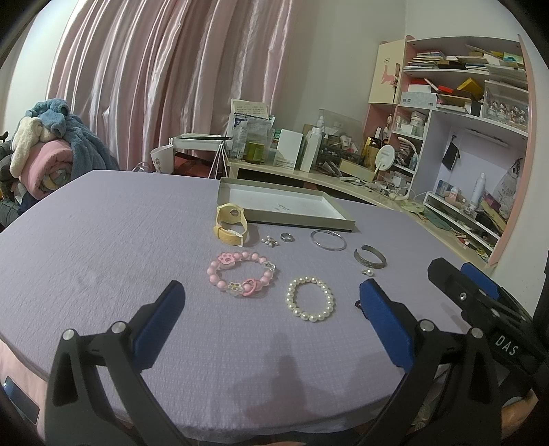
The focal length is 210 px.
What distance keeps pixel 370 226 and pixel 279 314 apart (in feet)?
1.32

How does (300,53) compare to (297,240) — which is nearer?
(297,240)

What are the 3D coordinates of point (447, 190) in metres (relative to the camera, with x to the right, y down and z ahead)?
(0.926, -0.180, 0.824)

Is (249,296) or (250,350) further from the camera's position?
(249,296)

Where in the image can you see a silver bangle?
(328, 240)

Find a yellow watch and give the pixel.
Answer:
[231, 225]

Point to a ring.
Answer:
(287, 237)

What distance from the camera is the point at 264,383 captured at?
5.53 inches

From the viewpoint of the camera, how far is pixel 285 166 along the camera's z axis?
1.02m

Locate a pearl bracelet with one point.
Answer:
(311,299)

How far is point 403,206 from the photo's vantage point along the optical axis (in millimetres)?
916

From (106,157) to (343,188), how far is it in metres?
1.33

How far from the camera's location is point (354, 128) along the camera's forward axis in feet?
4.06

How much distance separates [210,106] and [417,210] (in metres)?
1.23

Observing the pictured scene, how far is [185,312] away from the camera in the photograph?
190 millimetres

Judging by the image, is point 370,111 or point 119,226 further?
point 370,111

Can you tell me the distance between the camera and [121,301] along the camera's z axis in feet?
0.56

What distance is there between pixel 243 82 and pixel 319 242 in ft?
3.66

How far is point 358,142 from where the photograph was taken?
127.0 centimetres

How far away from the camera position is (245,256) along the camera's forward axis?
0.954 ft

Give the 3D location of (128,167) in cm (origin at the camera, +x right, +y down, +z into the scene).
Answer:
(-86.6, -33.9, 100.9)

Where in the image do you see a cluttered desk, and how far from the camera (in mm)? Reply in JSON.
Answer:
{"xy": [309, 175], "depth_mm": 1006}

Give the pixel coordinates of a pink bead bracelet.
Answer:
(240, 274)
